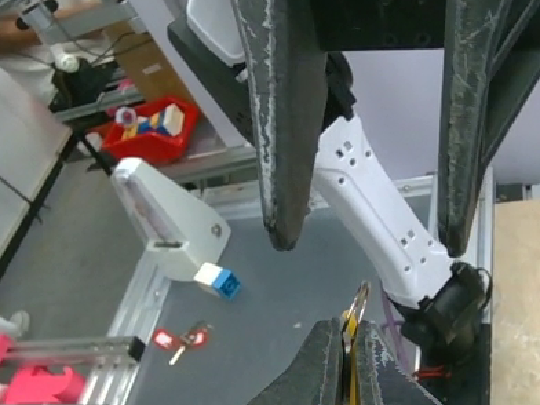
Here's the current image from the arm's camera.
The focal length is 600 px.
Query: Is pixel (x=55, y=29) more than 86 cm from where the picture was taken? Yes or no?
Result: yes
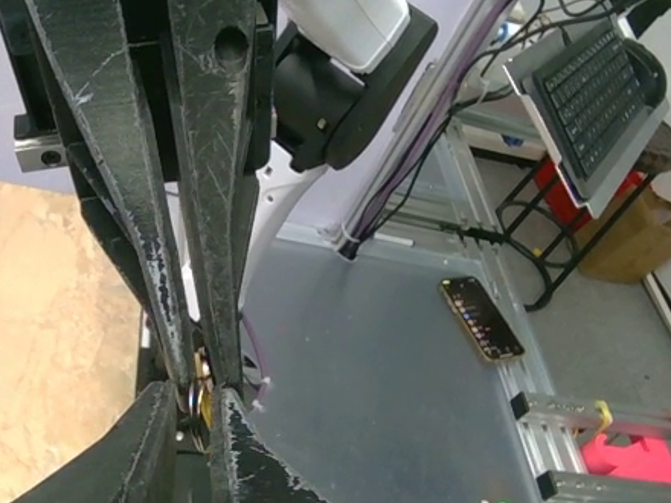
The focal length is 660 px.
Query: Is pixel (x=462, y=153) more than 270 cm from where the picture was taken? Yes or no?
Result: no
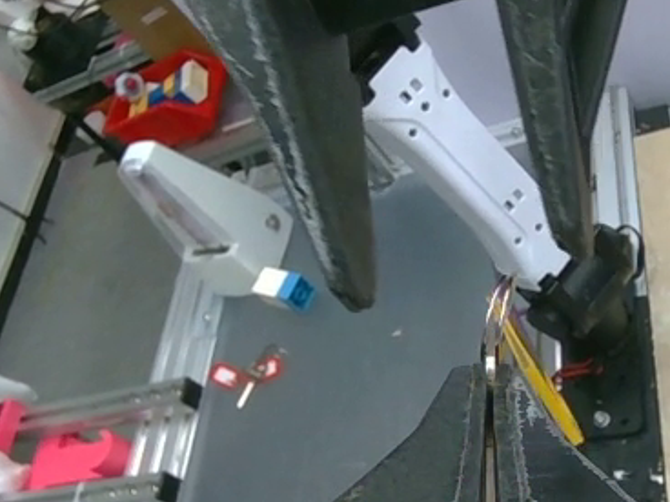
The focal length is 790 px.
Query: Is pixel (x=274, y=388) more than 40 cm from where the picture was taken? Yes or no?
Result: yes
